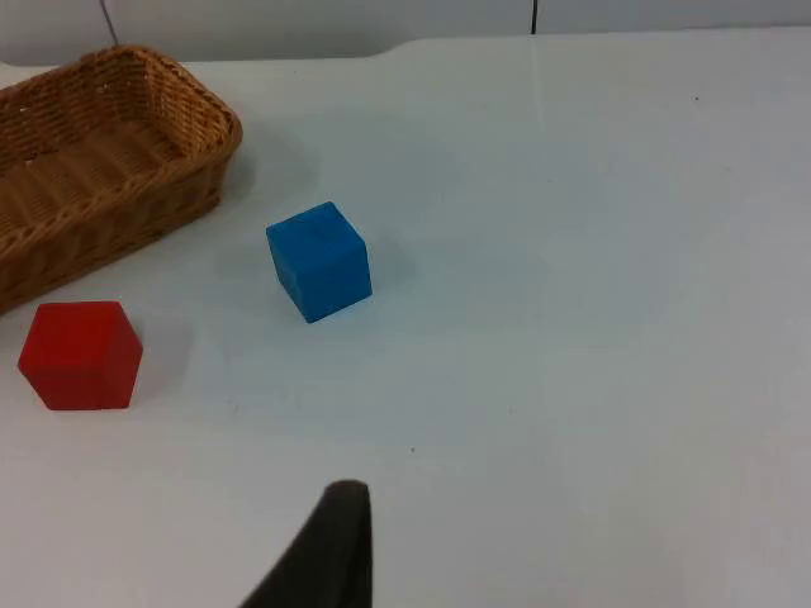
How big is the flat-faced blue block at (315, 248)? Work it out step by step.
Physical span ≈ 6.7 cm
Edge pixels: (300, 215), (342, 307)
Apparent span = √((342 − 300)² + (307 − 215)²) = 101 px
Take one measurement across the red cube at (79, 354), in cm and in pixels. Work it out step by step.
Physical span ≈ 6.5 cm
Edge pixels: (79, 303), (79, 409)
Apparent span = 409 − 303 = 106 px
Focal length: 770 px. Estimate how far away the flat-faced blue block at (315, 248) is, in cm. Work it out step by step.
Distance from the camera = focal length × physical span / apparent span = 770 × 6.7 / 101 = 51.1 cm
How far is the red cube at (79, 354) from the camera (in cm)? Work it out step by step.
Distance from the camera = focal length × physical span / apparent span = 770 × 6.5 / 106 = 47.2 cm
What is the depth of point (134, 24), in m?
0.731
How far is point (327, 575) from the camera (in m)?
0.085
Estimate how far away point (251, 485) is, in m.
0.439
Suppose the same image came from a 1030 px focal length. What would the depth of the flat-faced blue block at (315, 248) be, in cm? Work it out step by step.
Distance from the camera = focal length × physical span / apparent span = 1030 × 6.7 / 101 = 68.3 cm
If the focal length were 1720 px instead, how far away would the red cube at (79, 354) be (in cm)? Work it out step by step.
Distance from the camera = focal length × physical span / apparent span = 1720 × 6.5 / 106 = 105.5 cm
